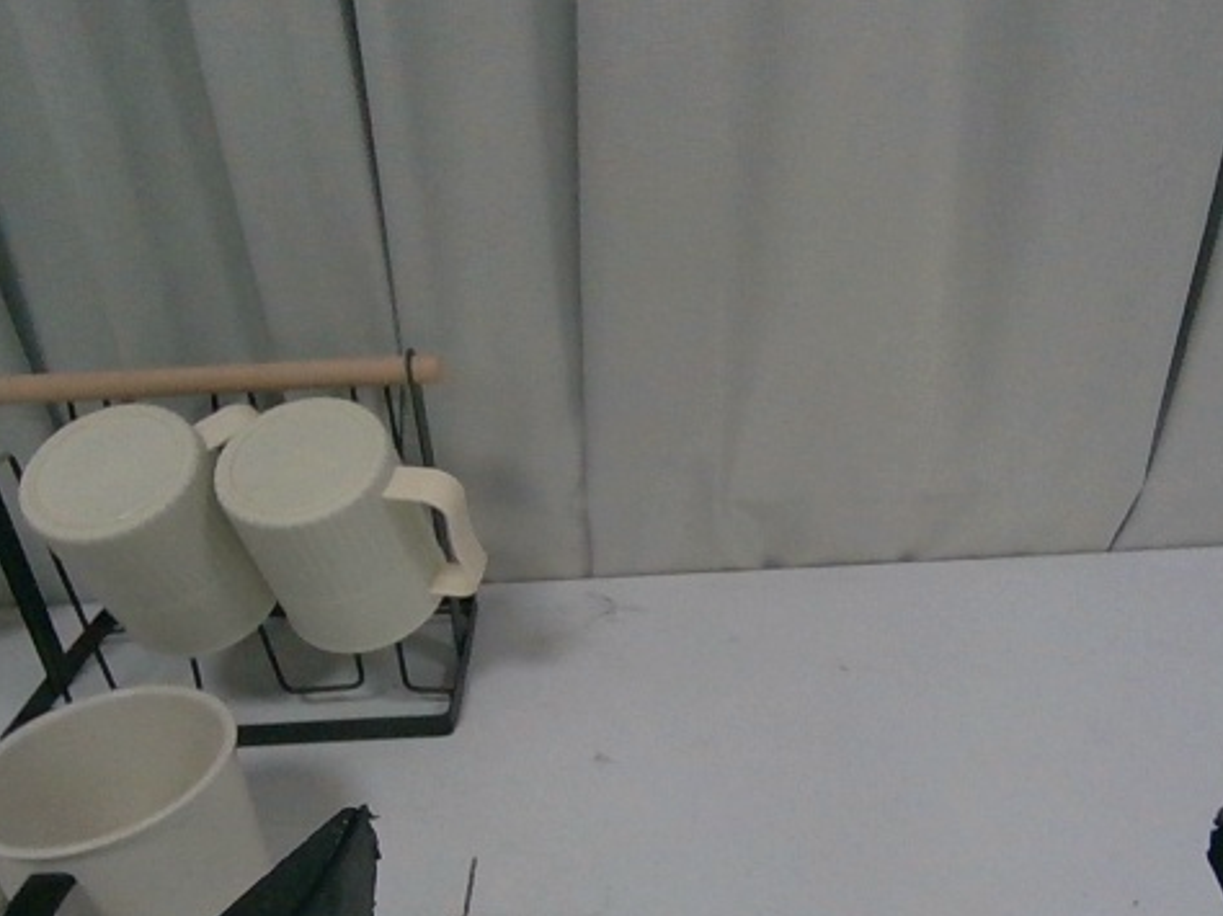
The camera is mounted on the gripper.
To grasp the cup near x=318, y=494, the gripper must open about 0.084 m.
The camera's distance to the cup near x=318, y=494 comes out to 0.421 m.
